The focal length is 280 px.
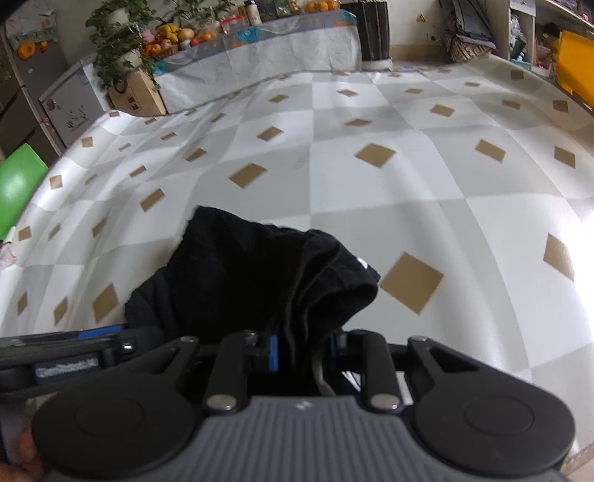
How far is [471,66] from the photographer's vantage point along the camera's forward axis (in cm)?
59.4

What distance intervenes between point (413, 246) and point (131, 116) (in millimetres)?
1062

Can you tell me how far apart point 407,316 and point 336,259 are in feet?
0.345

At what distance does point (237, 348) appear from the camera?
0.270 ft

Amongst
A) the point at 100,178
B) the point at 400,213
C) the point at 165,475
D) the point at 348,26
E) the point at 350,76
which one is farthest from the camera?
the point at 348,26

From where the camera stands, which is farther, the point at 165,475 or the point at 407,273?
the point at 407,273

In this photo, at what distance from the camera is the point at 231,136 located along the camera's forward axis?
532 millimetres

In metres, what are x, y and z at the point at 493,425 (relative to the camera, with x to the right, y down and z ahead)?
(0.041, 0.037, 0.040)

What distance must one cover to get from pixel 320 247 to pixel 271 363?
0.190 feet

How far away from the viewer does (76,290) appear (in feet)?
1.093

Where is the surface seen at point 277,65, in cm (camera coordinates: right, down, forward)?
(-14.9, -107.9, 129.3)

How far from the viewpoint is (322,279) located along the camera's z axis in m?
0.124

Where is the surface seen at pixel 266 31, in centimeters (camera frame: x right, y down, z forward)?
(-20.2, -122.8, 113.1)

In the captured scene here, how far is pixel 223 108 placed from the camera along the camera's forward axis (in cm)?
68.5

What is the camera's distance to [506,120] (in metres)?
0.361

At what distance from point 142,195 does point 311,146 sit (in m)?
0.291

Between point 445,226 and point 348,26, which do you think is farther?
point 348,26

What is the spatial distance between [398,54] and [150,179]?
1.849 meters

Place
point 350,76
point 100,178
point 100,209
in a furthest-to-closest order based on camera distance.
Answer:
point 350,76
point 100,178
point 100,209

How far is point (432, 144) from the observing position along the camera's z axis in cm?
32.4

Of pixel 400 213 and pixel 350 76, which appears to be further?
pixel 350 76

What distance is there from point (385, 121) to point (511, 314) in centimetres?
40.5

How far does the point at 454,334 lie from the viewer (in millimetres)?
178
